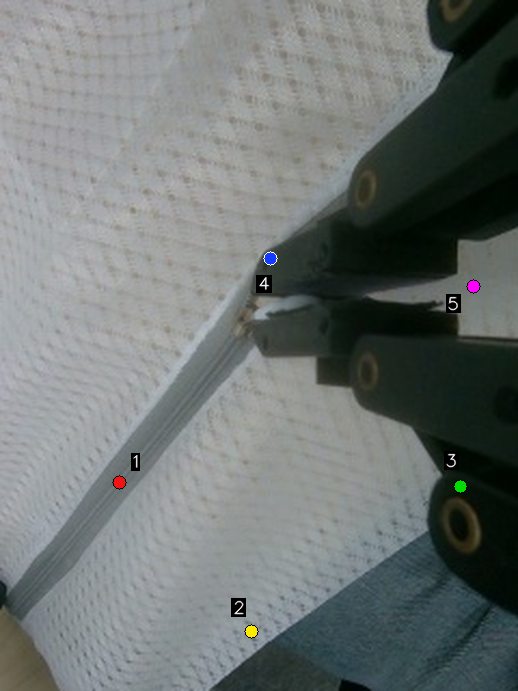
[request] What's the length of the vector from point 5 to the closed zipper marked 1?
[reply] About 15.7 centimeters.
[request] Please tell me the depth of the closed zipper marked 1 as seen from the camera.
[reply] I'd estimate 19.9 centimeters.
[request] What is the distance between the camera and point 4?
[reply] Estimated at 10.0 centimeters.
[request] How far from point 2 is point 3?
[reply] That's roughly 17.4 centimeters.
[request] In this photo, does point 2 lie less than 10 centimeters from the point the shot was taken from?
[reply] nope
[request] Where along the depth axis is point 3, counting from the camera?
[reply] It's 5.5 centimeters away.
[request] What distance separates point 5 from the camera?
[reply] Estimated at 13.5 centimeters.
